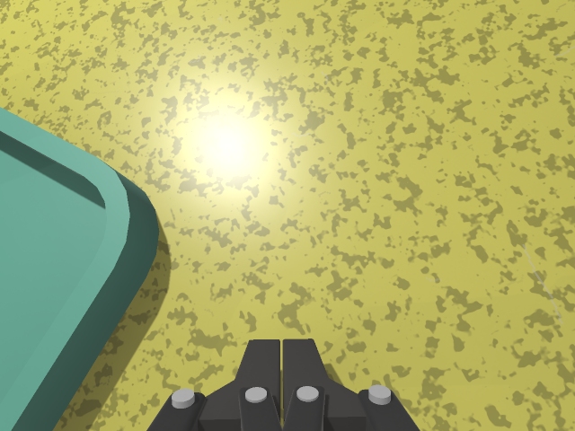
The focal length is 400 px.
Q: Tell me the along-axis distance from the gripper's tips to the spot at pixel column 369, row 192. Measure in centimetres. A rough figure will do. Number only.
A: 3
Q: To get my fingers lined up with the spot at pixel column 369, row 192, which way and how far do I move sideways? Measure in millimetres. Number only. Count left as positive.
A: -30
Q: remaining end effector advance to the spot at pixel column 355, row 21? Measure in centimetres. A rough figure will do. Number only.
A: 6
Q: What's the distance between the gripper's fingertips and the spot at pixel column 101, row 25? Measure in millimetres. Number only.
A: 163
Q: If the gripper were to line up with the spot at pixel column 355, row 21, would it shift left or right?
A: right
